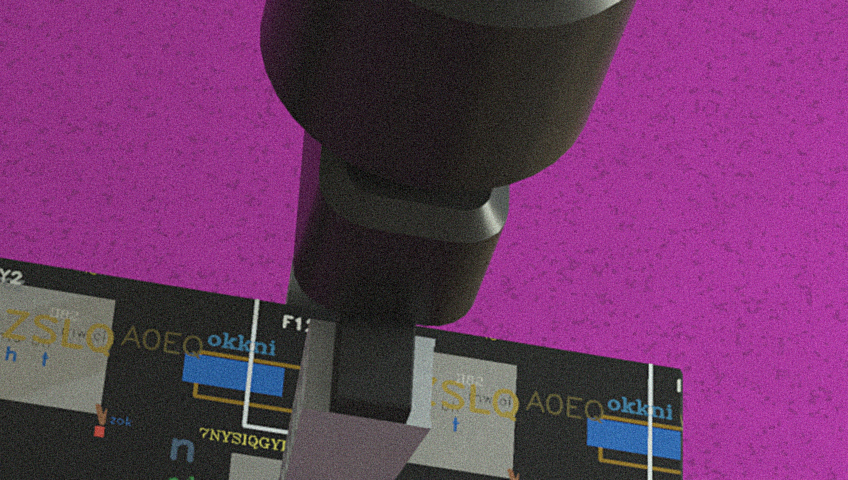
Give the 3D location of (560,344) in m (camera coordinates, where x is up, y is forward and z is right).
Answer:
(-0.071, 1.916, 0.092)

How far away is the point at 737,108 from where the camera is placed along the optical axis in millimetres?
2028

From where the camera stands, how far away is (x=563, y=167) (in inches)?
78.76

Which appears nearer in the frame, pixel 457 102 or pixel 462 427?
pixel 457 102

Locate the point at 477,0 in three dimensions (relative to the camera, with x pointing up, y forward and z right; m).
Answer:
(0.041, 0.481, 0.009)

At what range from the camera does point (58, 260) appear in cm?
196.2

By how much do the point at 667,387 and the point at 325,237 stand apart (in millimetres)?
154

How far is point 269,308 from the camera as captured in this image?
64.3cm

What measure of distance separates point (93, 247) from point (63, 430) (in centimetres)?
136.3

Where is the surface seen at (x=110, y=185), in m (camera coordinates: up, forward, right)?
(0.038, 1.998, -0.221)

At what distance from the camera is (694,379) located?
6.228ft

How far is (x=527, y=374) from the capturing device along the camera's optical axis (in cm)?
64.8

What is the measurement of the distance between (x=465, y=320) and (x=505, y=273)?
0.047m

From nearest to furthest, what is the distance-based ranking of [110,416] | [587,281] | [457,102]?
[457,102] → [110,416] → [587,281]

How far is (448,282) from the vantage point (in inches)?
20.86

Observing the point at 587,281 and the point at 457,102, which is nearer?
the point at 457,102

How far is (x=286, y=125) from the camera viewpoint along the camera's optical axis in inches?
79.76

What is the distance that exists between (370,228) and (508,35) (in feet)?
0.174

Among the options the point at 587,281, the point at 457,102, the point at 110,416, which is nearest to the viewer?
the point at 457,102

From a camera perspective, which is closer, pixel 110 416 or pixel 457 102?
pixel 457 102

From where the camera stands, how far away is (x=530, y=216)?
6.486 ft

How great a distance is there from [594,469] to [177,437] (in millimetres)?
94

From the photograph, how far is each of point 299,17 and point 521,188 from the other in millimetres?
1488
